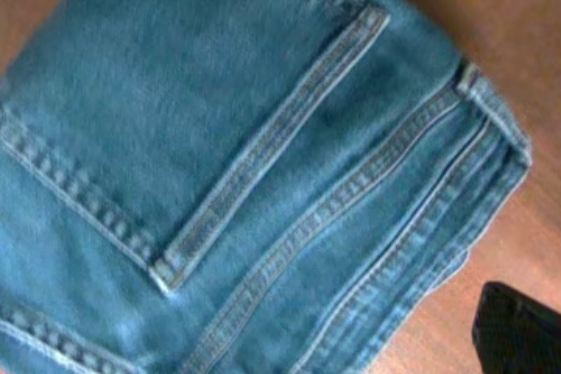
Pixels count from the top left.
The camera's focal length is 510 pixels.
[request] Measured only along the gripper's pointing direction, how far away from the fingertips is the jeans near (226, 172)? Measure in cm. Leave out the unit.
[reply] 11.3
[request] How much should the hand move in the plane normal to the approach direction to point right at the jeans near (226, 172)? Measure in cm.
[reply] left by 0.2 and down by 3.6
